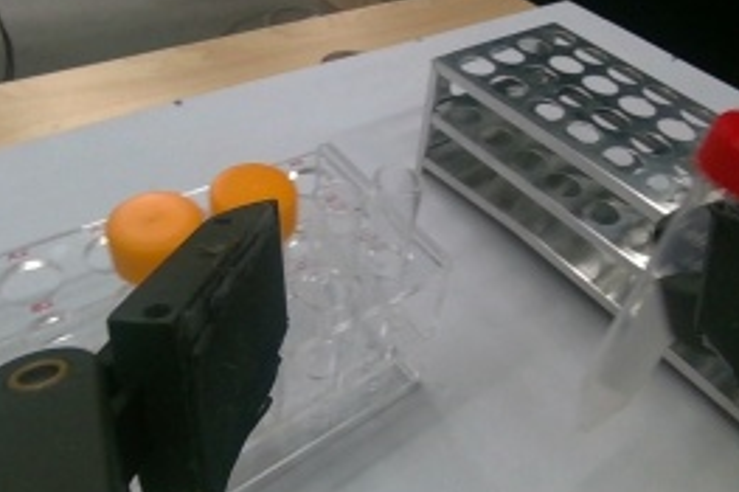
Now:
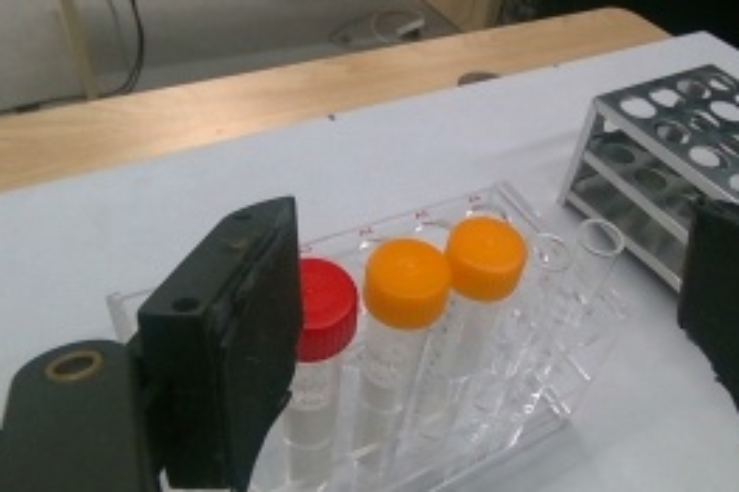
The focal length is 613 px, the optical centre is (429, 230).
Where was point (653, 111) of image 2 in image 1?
[492, 68]
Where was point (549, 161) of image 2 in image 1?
[407, 131]
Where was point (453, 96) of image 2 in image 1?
[312, 74]
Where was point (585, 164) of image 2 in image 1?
[436, 129]
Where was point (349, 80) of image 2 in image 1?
[204, 66]
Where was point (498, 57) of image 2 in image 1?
[364, 36]
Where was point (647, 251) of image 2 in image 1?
[500, 209]
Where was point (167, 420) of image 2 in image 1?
on the gripper
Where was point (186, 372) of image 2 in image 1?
on the gripper
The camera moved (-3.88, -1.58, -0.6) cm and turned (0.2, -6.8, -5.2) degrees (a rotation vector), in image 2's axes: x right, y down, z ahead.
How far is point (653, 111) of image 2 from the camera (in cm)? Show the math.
Same point in image 1: (492, 68)
Lens distortion: small
With the camera's turn undone = (492, 68) rotated by (-0.2, 6.8, 5.2) degrees = (581, 77)
Shift in x = 581 - 653 = -72 px
Pixels from centre = 581 - 429 = 152 px
Depth = (focal length * move right - pixels from centre * move ahead) / shift = (613 * (-3.88) - 152 * (-0.6)) / (-72) = (-2378.44 - (-91.2)) / (-72) = -2287.24 / (-72) = 31.8 cm
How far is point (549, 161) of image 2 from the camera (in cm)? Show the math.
Same point in image 1: (407, 131)
Lens distortion: small
With the camera's turn undone = (407, 131) rotated by (-0.2, 6.8, 5.2) degrees = (489, 135)
Shift in x = 489 - 549 = -60 px
Pixels from centre = 489 - 429 = 60 px
Depth = (focal length * move right - pixels from centre * move ahead) / shift = (613 * (-3.88) - 60 * (-0.6)) / (-60) = (-2378.44 - (-36)) / (-60) = -2342.44 / (-60) = 39.0 cm
